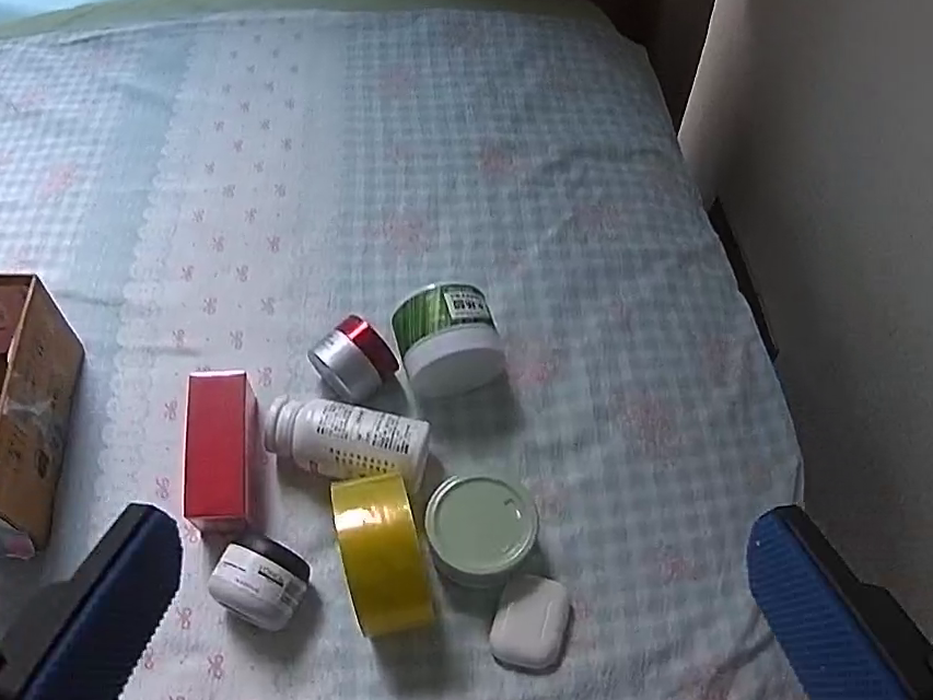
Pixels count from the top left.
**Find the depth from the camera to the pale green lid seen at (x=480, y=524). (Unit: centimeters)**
39.6

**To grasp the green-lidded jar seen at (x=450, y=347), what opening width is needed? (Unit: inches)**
2.6

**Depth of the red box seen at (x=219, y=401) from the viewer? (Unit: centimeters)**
43.0

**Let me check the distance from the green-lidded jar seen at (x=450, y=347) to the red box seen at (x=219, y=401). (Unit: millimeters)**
160

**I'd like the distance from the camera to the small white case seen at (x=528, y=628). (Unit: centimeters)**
38.0

